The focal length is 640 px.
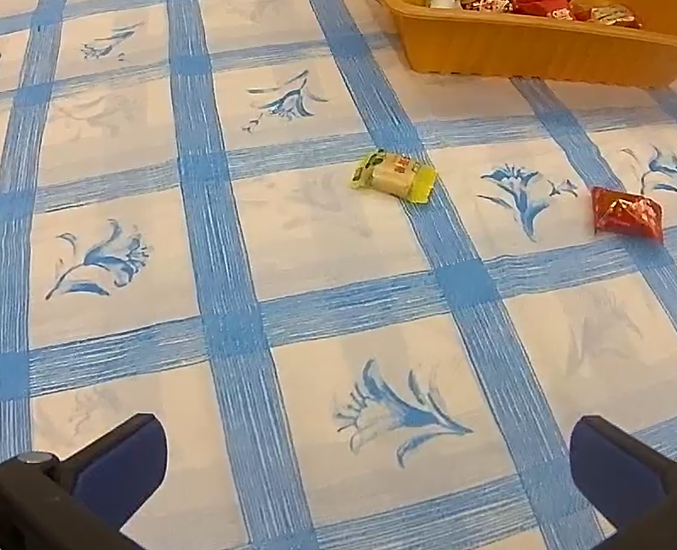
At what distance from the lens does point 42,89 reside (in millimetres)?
410

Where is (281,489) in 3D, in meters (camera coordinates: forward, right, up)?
(0.255, -0.024, -0.090)

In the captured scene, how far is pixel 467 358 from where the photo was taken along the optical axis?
0.30 m

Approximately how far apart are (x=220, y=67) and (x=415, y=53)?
138 millimetres

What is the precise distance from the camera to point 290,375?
11.32 inches

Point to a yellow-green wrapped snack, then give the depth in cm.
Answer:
(395, 175), 35.4 cm

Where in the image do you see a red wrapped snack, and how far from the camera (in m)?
(628, 213), 0.339 m

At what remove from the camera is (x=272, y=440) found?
26.8 centimetres

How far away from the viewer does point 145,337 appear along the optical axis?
0.29m

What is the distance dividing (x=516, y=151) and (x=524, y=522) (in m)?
0.23

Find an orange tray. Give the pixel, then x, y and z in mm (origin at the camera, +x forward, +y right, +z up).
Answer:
[557,55], at (415, 155, 157)

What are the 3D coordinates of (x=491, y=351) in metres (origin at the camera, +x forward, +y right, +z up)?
(0.301, 0.074, -0.037)

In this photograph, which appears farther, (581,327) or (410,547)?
(581,327)

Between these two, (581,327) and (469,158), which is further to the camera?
(469,158)

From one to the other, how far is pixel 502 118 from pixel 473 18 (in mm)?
73

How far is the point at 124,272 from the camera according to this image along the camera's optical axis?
0.32 meters

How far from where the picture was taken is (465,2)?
0.48 meters

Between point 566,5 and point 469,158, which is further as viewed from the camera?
point 566,5

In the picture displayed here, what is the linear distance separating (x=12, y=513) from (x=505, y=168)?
35.0cm

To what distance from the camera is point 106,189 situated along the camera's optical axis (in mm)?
352
